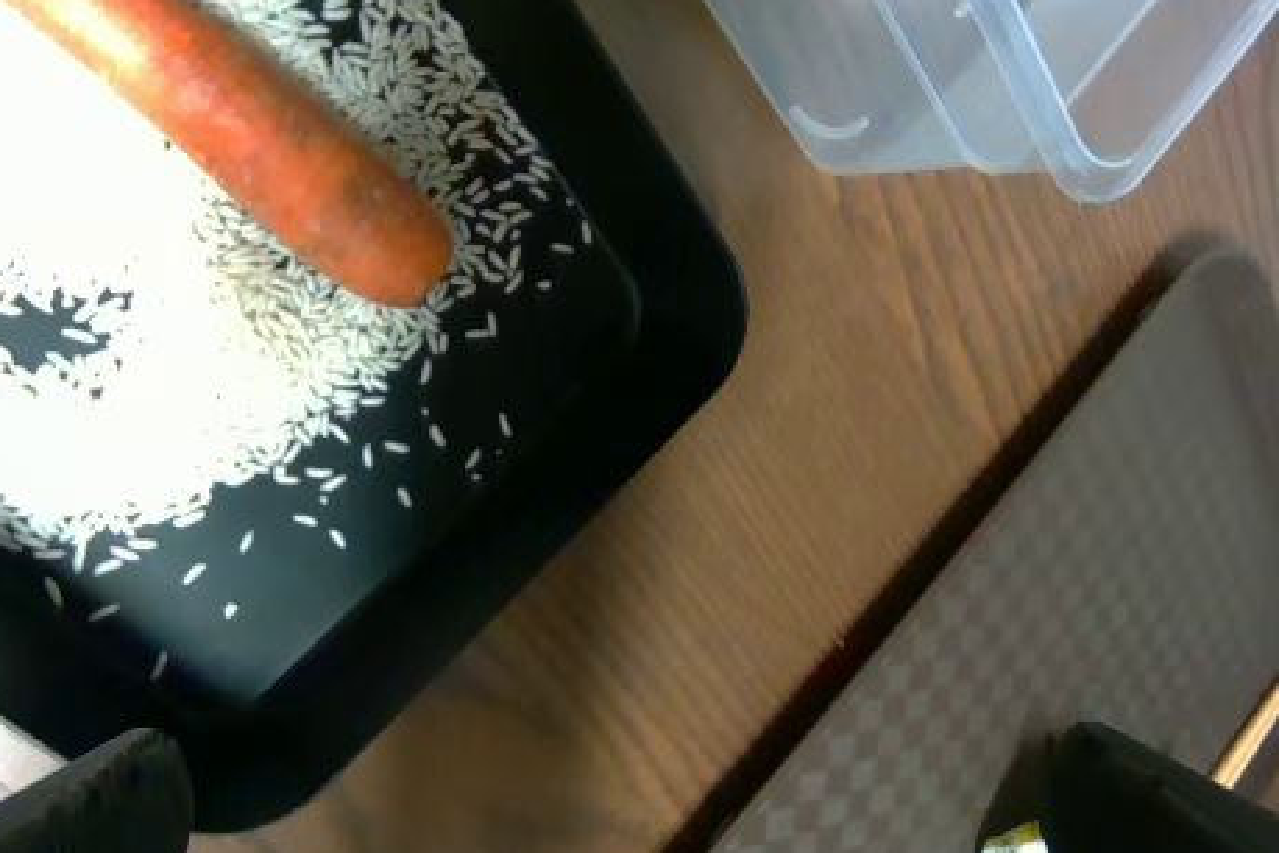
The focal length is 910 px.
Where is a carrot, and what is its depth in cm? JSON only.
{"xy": [249, 121], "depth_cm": 18.5}
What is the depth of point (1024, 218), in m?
0.337
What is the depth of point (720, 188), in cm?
27.2
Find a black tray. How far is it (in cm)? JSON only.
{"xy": [285, 687], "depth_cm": 23.2}
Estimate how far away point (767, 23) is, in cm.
24.9
